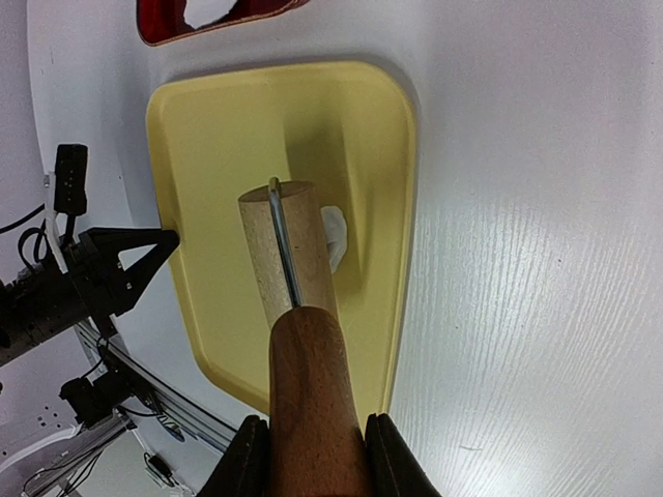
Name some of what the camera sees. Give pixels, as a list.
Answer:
- dough (334, 236)

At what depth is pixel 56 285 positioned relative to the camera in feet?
0.79

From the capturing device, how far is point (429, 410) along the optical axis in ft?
0.77

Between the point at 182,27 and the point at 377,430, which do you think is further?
the point at 182,27

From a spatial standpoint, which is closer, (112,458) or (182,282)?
(182,282)

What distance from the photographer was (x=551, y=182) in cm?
14.1

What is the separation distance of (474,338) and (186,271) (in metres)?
0.26

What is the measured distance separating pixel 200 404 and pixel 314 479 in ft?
1.49

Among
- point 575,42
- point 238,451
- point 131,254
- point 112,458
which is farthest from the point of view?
point 112,458

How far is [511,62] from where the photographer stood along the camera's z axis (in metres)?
0.13

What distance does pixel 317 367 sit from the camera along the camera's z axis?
0.337 ft

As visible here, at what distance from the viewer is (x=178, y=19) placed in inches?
8.24

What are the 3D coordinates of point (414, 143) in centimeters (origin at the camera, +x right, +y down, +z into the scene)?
(4.5, -5.3, 17.0)

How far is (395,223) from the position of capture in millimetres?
193

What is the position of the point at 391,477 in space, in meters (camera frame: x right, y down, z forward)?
(0.014, 0.048, 0.064)

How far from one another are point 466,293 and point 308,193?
10.2cm

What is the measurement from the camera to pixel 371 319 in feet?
0.75

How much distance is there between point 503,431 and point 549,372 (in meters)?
0.06
